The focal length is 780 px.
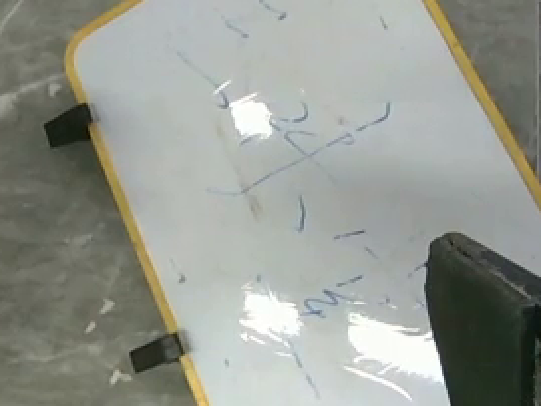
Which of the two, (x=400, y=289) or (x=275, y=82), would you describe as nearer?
(x=400, y=289)

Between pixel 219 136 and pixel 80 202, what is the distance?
10.3cm

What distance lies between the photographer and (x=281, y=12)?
437 mm

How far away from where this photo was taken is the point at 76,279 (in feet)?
1.524

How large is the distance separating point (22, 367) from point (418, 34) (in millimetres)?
286

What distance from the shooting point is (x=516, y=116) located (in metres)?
0.575

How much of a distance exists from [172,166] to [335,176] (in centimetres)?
9.6

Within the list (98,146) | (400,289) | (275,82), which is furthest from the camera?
(98,146)

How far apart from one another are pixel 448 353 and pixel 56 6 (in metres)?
0.449

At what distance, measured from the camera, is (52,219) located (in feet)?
1.552

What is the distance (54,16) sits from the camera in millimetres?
518

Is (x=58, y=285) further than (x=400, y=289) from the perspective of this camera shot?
Yes

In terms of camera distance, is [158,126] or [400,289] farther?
[158,126]

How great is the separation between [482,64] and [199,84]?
0.242m

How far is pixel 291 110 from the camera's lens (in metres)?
0.432

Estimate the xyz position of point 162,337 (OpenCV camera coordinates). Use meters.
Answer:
(-0.064, 0.079, 0.465)

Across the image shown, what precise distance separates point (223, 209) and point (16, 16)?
0.207 m

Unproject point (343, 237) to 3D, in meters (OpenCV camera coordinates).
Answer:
(0.038, 0.018, 0.418)

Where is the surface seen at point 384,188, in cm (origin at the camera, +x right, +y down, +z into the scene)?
(5.9, -0.8, 41.3)

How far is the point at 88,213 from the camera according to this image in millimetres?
479

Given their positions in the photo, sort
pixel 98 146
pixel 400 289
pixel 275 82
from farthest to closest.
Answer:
pixel 98 146
pixel 275 82
pixel 400 289

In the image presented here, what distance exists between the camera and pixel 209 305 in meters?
0.437

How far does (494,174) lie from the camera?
398 mm
